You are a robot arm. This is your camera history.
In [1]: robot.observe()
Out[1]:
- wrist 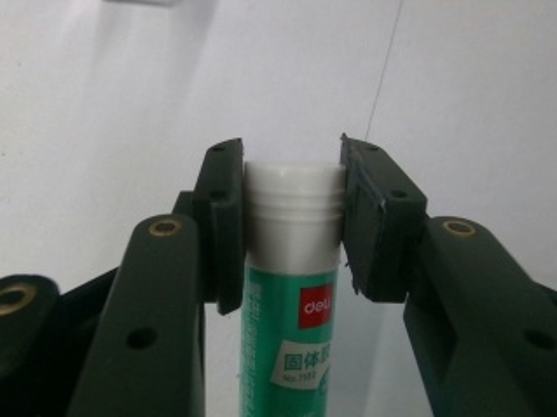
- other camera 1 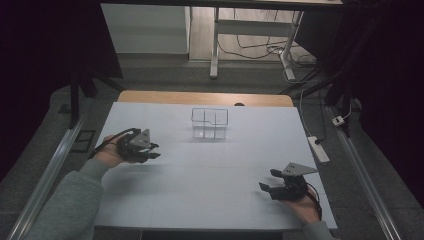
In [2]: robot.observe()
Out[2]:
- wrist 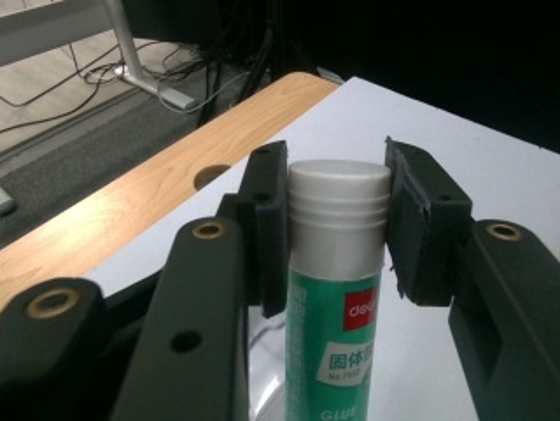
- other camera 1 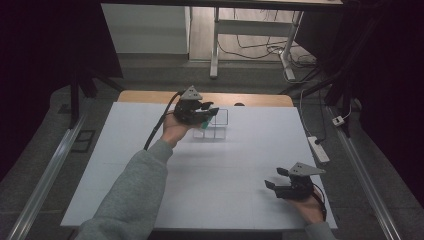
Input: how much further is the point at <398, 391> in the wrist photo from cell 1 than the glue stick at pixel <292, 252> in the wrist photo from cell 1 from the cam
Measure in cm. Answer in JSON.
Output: {"result_cm": 5.4}
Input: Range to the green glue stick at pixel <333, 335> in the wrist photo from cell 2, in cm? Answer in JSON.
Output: {"result_cm": 10.3}
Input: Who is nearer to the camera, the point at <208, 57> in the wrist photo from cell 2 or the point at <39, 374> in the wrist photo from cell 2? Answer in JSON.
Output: {"result": "point at <39, 374> in the wrist photo from cell 2"}
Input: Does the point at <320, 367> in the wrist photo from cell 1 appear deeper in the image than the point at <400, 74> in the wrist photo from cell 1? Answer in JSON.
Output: {"result": false}
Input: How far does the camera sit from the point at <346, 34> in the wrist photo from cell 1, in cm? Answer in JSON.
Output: {"result_cm": 19.4}
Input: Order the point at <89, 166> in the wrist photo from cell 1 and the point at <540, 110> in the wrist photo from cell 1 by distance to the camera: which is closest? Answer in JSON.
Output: {"result": "point at <540, 110> in the wrist photo from cell 1"}
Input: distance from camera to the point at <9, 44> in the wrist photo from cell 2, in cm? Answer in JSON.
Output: {"result_cm": 127.4}
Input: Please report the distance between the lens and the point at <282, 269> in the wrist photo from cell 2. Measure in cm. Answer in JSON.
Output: {"result_cm": 8.6}
